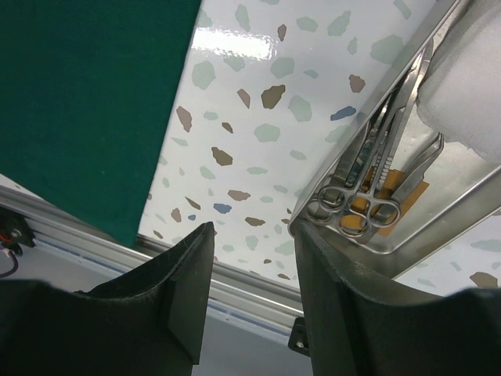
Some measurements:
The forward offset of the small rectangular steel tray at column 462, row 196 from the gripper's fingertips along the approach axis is 4 cm.
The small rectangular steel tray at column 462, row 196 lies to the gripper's right.
